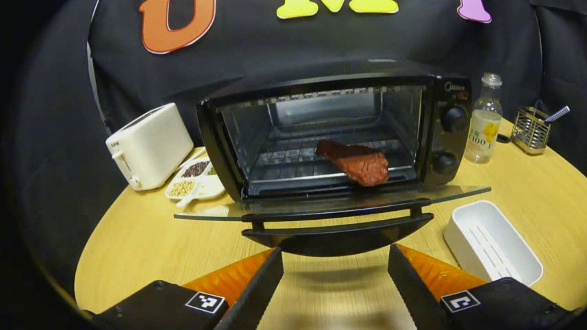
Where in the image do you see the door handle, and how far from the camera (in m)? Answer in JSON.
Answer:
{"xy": [338, 235], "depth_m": 0.125}

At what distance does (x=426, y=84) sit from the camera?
0.599 ft

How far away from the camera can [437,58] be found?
17.31 inches

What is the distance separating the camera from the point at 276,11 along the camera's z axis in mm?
427

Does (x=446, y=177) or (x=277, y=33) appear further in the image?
(x=277, y=33)

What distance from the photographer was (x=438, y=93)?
179 mm

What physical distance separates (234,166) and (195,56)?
43.6 centimetres

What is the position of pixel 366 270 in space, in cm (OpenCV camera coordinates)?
(7.1, 12.7, 19.5)

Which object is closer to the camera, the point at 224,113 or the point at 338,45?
the point at 224,113

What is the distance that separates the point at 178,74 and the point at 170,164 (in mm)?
287

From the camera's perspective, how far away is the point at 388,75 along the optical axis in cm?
19.0

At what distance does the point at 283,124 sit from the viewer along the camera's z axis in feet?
1.439

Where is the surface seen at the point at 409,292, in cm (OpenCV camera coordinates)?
(5.8, 8.0, 8.7)

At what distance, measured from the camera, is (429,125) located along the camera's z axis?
20.4 cm

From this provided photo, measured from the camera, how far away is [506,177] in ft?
0.756

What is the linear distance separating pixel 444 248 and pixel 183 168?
491mm

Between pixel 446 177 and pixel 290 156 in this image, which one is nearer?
pixel 446 177

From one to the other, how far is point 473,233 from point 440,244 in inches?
1.85
